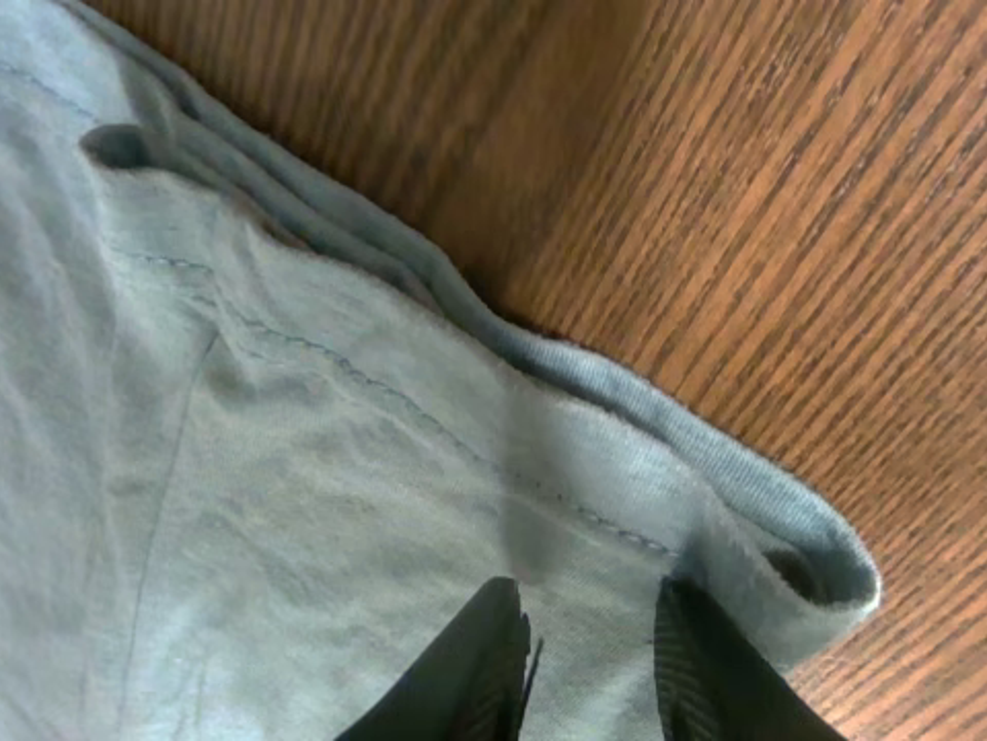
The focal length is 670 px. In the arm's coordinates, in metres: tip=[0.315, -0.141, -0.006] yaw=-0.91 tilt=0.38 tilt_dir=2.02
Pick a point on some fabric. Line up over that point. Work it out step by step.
Fabric: at (264, 443)
Going straight down, the gripper lands at: (596, 601)
Gap right in the image ≈ -0.060 m
Gap up in the image ≈ 0.014 m
Image right, in the arm's axes = (cos(yaw), sin(yaw)) = (cos(-0.91), sin(-0.91)) = (0.614, -0.790)
Image up, in the arm's axes = (-sin(yaw), cos(yaw)) = (0.790, 0.614)
Move = gap right * image right + gap up * image up = -0.060 * (0.614, -0.790) + 0.014 * (0.790, 0.614) = (-0.026, 0.056) m
Target = tip + move = (0.315, -0.141) + (-0.026, 0.056) = (0.289, -0.085) m
Distance to move = sqrt((-0.026)^2 + 0.056^2) = 0.062 m
Lined up already (within 0.02 m)? 0.062 >= 0.02, so no
